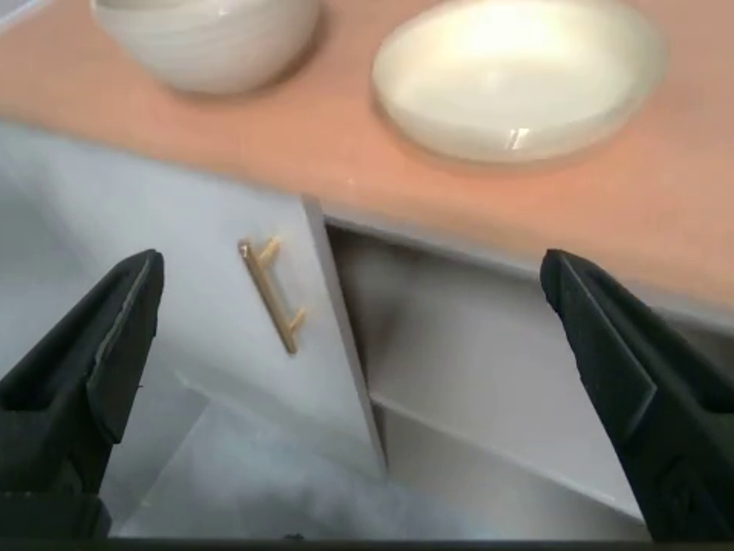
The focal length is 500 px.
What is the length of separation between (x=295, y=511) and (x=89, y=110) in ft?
2.558

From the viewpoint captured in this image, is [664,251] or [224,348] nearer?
[664,251]

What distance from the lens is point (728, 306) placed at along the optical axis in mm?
218

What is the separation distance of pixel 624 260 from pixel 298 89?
0.225 meters

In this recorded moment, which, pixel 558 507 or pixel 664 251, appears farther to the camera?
pixel 558 507

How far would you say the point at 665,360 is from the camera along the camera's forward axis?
97 mm

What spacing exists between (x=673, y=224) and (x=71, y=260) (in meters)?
0.694

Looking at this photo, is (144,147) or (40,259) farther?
(40,259)

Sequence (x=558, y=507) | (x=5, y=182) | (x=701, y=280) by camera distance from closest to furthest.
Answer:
(x=701, y=280), (x=5, y=182), (x=558, y=507)

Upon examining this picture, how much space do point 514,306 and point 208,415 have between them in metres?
0.696

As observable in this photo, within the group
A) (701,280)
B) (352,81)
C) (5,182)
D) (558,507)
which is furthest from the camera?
(558,507)

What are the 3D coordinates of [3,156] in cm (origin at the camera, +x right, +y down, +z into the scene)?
(-40.1, -13.1, 51.3)

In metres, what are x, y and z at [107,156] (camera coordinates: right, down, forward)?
(-0.216, -0.099, 0.397)

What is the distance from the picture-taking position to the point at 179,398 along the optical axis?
956 millimetres

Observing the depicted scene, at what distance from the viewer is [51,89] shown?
39.8cm

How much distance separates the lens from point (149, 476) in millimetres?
936

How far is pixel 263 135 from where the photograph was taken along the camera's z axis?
0.311 m

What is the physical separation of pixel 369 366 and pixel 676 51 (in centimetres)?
43.7

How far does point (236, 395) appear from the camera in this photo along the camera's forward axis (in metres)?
0.856

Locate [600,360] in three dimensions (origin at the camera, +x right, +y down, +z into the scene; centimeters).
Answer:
(4.7, 1.7, 10.8)

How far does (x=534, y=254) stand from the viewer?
245 millimetres

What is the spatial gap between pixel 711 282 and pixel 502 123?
0.436ft

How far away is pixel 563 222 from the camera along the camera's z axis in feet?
0.769
